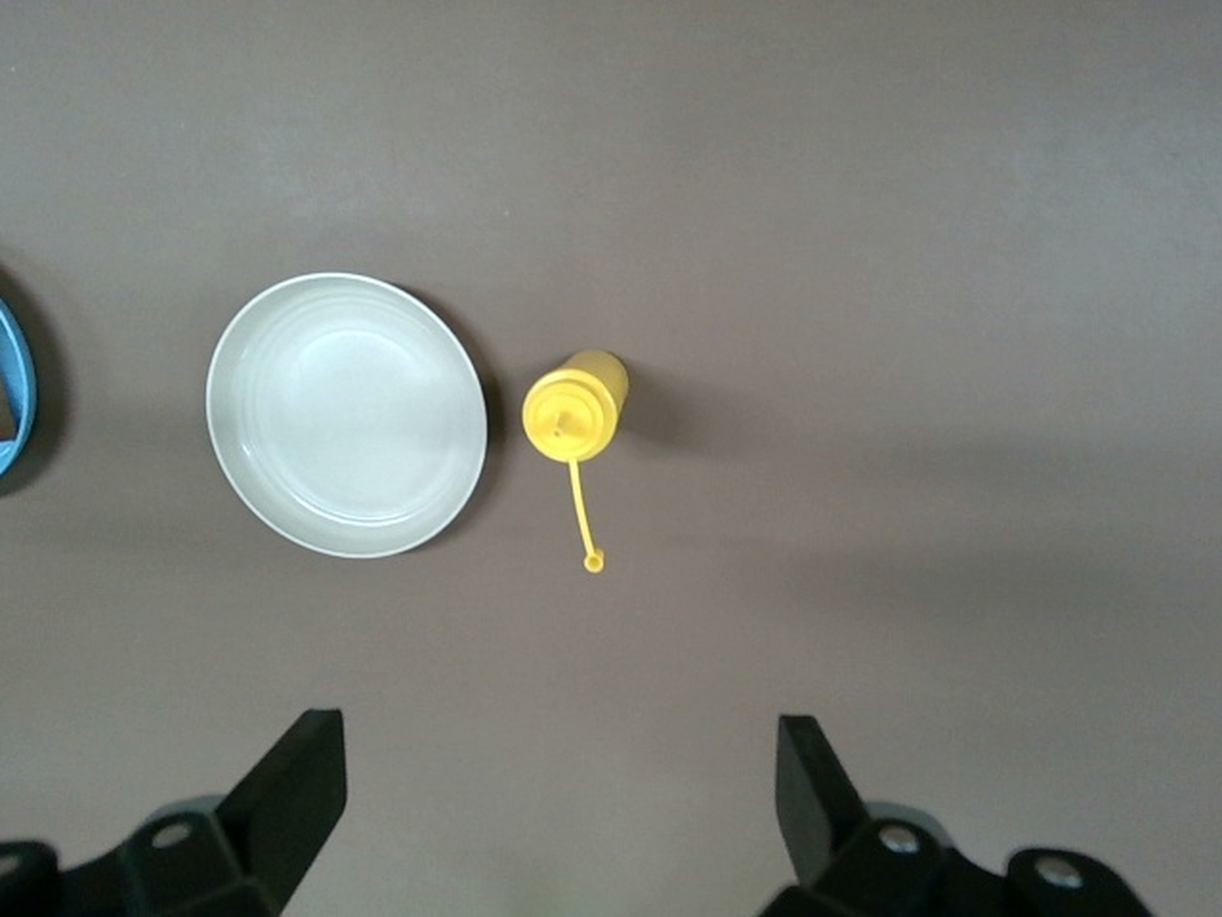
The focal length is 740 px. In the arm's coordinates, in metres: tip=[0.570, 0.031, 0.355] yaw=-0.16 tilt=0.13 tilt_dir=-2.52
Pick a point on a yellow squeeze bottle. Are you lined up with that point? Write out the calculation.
Yellow squeeze bottle: pixel (569, 409)
Where the gripper would land: (643, 440)
Error right in the picture ≈ -0.029 m
Error up in the picture ≈ 0.042 m
Picture right, in the arm's axes = (cos(yaw), sin(yaw)) = (cos(-0.16), sin(-0.16)) = (0.987, -0.159)
Picture up, in the arm's axes = (-sin(yaw), cos(yaw)) = (0.159, 0.987)
Move = error right * picture right + error up * picture up = -0.029 * (0.987, -0.159) + 0.042 * (0.159, 0.987) = (-0.022, 0.046) m
Target = tip + move = (0.570, 0.031) + (-0.022, 0.046) = (0.548, 0.077) m
Length of the move = sqrt((-0.022)^2 + 0.046^2) = 0.051 m
Lined up (within 0.02 m)? 0.051 >= 0.02, so no
